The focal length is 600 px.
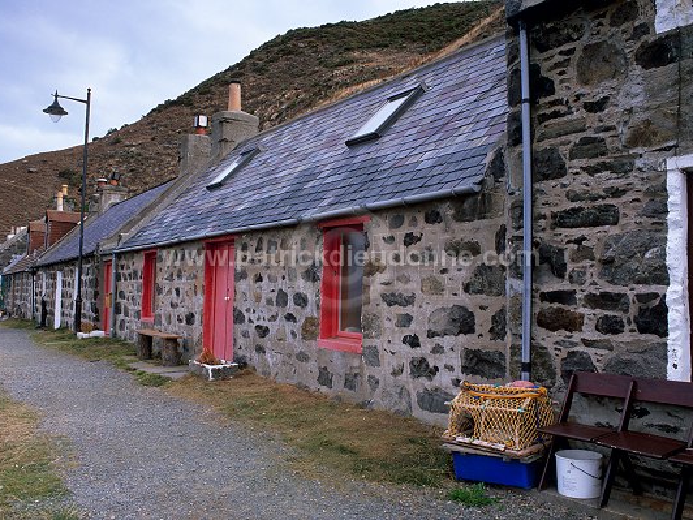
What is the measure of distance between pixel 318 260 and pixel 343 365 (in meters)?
1.49

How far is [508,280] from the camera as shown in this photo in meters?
5.27

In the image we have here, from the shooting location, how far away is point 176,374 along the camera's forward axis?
10.2 m

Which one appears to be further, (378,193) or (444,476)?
(378,193)

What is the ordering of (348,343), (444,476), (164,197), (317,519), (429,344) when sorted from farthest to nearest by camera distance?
(164,197)
(348,343)
(429,344)
(444,476)
(317,519)

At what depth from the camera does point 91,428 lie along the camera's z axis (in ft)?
22.0

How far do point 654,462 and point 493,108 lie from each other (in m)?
4.43

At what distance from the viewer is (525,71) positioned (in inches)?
204

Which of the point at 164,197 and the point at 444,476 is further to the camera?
the point at 164,197

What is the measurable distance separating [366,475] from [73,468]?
8.34ft

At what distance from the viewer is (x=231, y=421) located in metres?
6.95

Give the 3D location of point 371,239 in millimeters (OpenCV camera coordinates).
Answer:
(313, -257, 7336)

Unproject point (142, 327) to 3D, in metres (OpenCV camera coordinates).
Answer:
(-4.83, 1.60, 14.17)

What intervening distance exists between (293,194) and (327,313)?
7.57 ft

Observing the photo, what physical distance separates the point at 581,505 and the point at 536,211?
7.63 feet

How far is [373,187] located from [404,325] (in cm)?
188

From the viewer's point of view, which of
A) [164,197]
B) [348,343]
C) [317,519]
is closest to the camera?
[317,519]

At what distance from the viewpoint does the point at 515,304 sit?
16.9 ft

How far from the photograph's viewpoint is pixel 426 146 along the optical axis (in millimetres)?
7643

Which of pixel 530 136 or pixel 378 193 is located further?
pixel 378 193

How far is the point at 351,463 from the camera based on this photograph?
530 centimetres

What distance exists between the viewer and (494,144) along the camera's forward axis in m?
6.24

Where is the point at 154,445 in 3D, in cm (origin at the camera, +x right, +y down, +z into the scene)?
(-194, 186, 603)
